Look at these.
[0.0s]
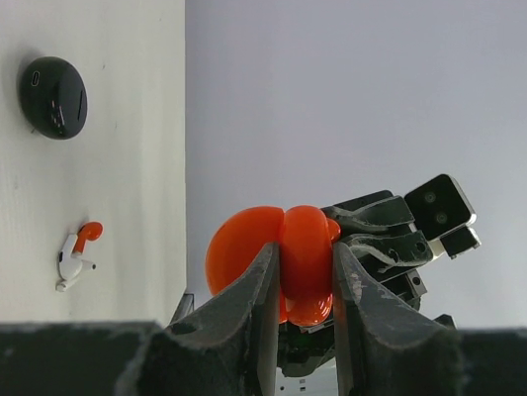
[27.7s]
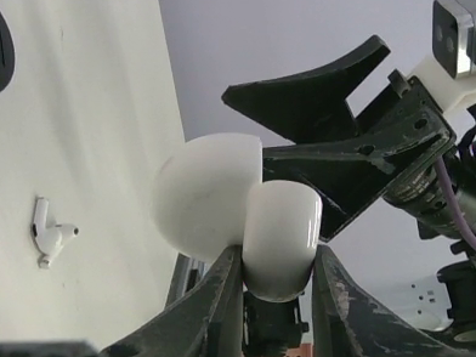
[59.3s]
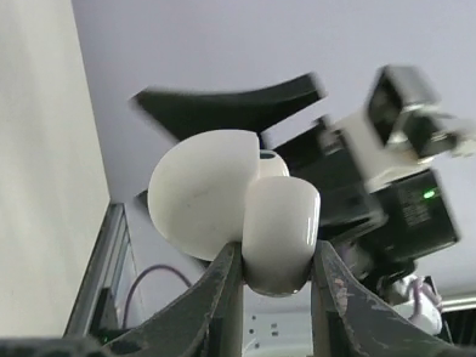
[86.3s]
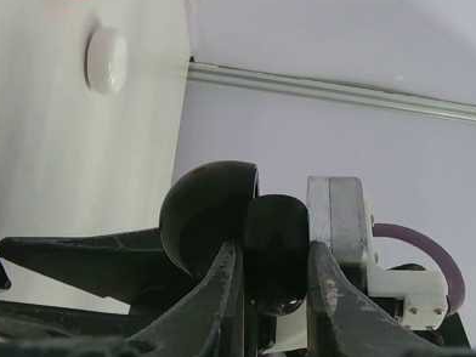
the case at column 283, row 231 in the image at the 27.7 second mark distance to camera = 5 in
